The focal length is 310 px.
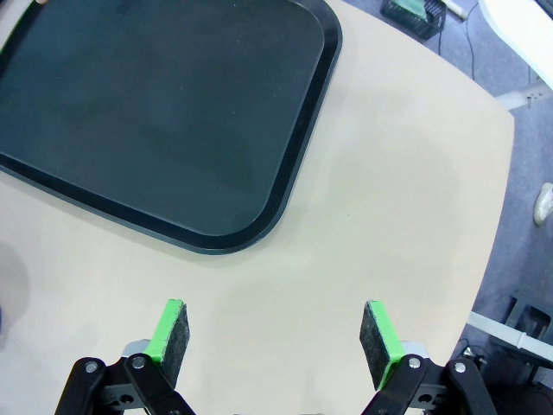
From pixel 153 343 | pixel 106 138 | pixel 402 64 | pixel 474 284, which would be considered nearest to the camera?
pixel 153 343

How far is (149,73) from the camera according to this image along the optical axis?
0.241 metres

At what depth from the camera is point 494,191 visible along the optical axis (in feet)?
1.000

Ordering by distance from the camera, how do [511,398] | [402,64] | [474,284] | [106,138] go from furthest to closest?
[511,398]
[474,284]
[402,64]
[106,138]

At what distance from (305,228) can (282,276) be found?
0.046 metres

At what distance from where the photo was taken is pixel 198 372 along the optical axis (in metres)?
0.257

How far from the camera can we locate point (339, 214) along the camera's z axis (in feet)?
0.897

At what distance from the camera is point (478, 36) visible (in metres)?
1.306

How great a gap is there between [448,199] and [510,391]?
1.838 metres

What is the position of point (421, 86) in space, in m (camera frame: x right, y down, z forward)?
(0.151, -0.134, 0.285)

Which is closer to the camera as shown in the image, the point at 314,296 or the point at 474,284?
the point at 314,296

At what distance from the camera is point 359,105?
0.274 metres

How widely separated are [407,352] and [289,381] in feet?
0.671

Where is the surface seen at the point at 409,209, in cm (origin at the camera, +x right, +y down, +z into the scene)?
(12.9, -0.5, 28.4)

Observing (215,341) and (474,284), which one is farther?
(474,284)

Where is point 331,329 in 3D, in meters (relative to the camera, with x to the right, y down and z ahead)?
(0.050, 0.107, 0.275)

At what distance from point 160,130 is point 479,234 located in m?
0.345

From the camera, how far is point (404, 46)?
0.281m

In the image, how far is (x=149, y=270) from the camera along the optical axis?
0.249 m

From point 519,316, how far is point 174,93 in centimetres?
185.9

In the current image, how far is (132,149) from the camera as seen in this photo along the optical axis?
241 mm

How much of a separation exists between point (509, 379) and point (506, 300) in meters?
0.598
